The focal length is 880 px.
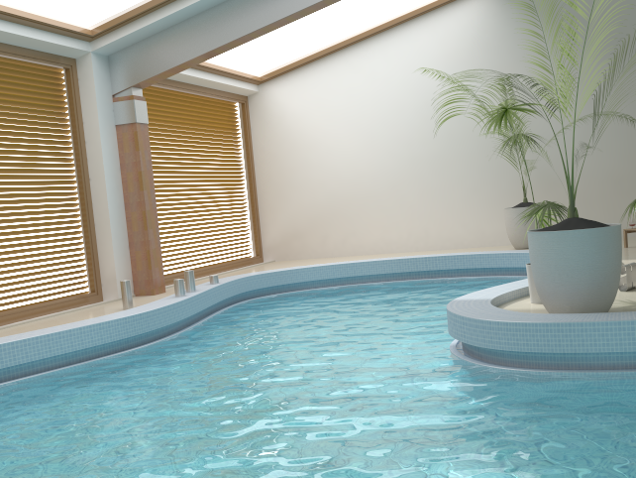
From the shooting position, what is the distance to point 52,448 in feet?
16.2

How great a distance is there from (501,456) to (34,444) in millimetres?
2711

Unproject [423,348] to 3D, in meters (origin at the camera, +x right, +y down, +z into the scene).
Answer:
(0.85, 0.89, 7.07)

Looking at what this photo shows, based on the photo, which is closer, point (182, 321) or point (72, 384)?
point (72, 384)

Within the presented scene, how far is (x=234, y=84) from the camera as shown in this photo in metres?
14.9

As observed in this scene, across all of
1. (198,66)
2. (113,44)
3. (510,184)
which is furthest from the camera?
(510,184)

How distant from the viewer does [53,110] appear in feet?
35.9

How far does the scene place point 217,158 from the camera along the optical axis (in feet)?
50.3

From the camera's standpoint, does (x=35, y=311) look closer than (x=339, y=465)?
No

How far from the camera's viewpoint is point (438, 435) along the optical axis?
4.47 m

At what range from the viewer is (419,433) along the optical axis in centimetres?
454

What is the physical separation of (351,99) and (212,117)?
95.2 inches

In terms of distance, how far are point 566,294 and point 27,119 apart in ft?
22.8

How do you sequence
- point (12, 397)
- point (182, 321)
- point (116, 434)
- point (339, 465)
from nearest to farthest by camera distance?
1. point (339, 465)
2. point (116, 434)
3. point (12, 397)
4. point (182, 321)

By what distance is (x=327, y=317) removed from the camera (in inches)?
375

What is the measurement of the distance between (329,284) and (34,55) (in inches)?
204

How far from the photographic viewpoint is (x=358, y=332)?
8.24 metres

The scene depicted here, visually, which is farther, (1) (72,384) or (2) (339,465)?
(1) (72,384)

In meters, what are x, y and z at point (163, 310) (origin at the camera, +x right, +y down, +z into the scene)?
(-1.58, 0.74, 8.99)

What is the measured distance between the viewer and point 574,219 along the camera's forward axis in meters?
6.31

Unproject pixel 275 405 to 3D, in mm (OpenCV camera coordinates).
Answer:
(-266, 1050, 5516)

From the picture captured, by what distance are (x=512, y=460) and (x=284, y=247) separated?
12.2 m

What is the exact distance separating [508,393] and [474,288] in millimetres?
5911
